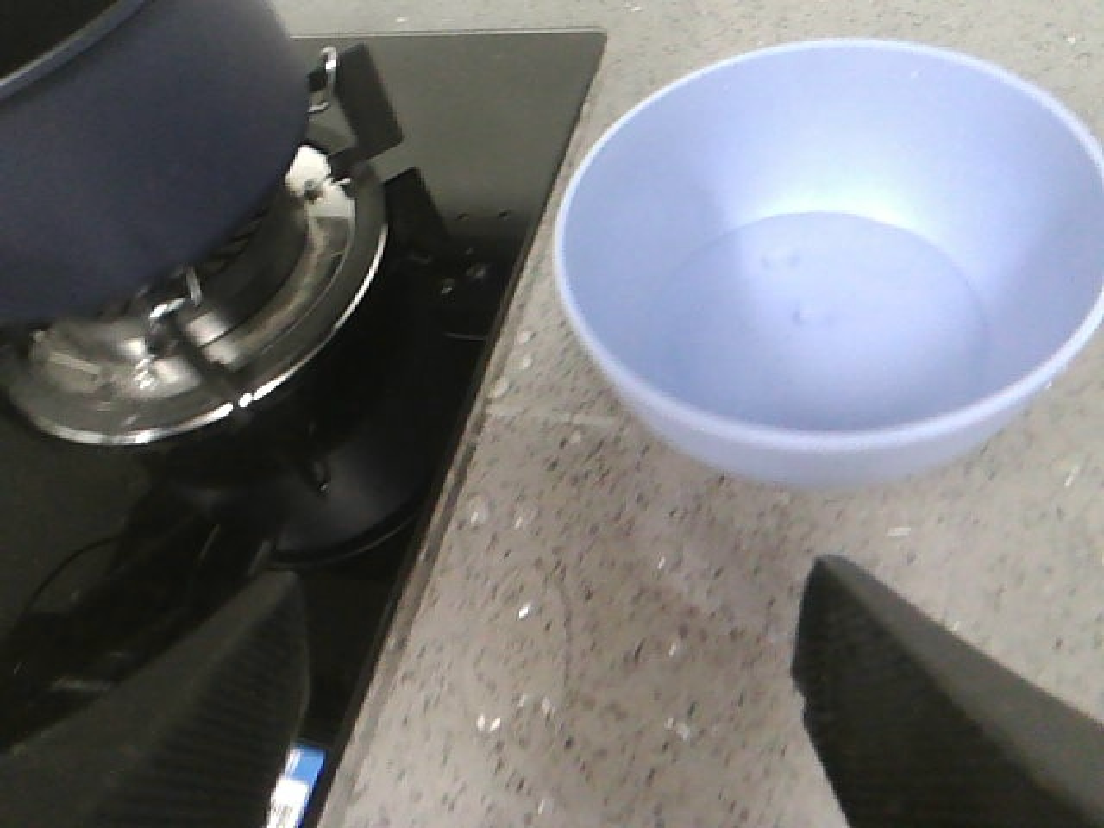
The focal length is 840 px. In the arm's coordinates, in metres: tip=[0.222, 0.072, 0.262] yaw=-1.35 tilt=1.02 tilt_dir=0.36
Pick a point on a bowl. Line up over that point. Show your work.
Bowl: at (828, 259)
Where the gripper would land: (680, 815)
Error right in the image ≈ 0.073 m
Error up in the image ≈ 0.166 m
Image right, in the arm's axes = (cos(yaw), sin(yaw)) = (cos(-1.35), sin(-1.35)) = (0.219, -0.976)
Image up, in the arm's axes = (-sin(yaw), cos(yaw)) = (0.976, 0.219)
Move = error right · image right + error up · image up = 0.073 · (0.219, -0.976) + 0.166 · (0.976, 0.219) = (0.178, -0.035) m
Goal = tip + move = (0.222, 0.072) + (0.178, -0.035) = (0.400, 0.037) m
Length of the move = √(0.178² + (-0.035)²) = 0.181 m
Lined up already (within 0.02 m)? 0.181 ≥ 0.02, so no
